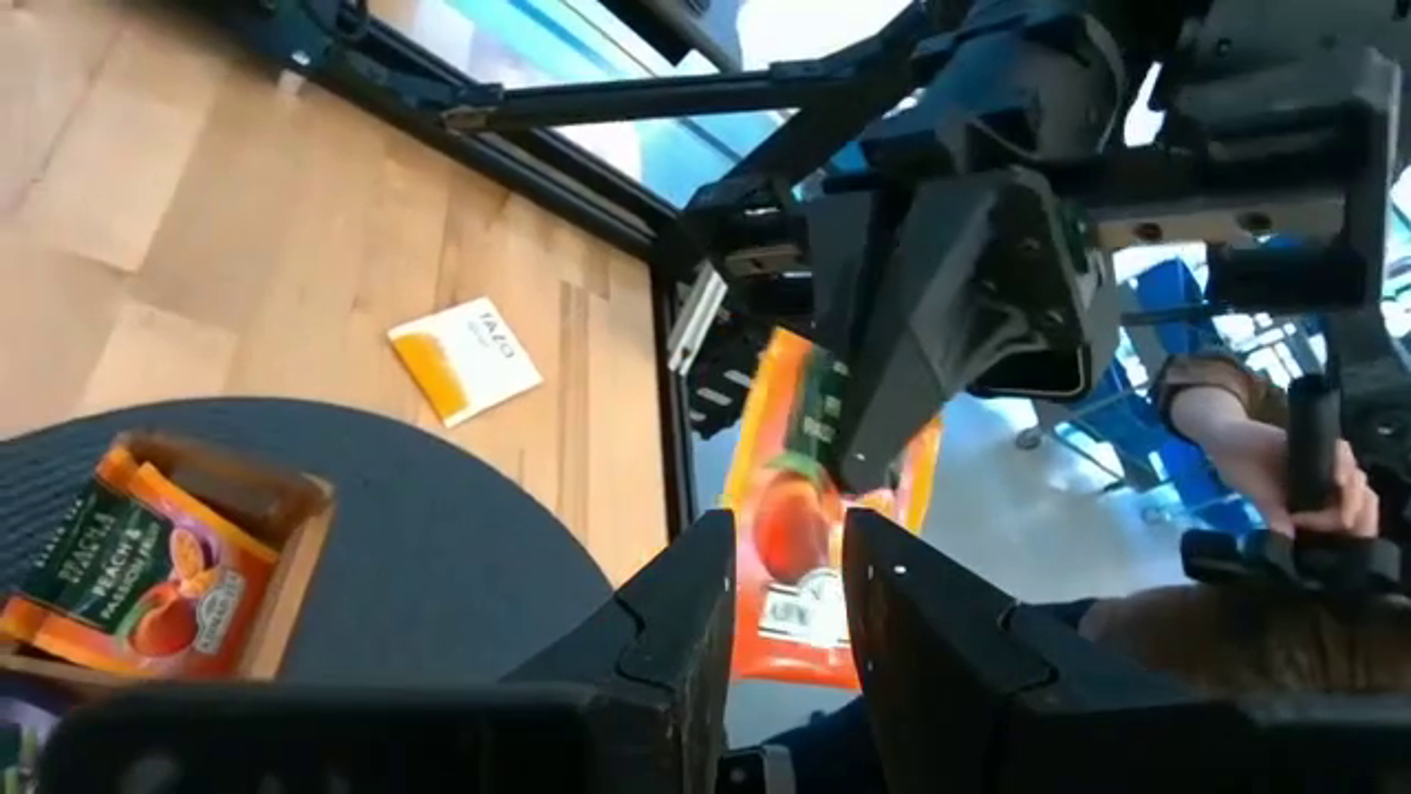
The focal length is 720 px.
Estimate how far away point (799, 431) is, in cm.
16.8
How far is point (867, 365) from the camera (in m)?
0.175
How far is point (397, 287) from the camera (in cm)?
43.7
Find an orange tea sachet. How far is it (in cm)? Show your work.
Location: (135, 603)
Endpoints: (57, 534), (236, 654)
Size in the image = √((236 − 57)² + (654 − 534)²) = 216 px
True size ≈ 7.5 cm
Distance from the camera = focal length × true size / size in the image = 720 × 7.5 / 216 = 25.0 cm
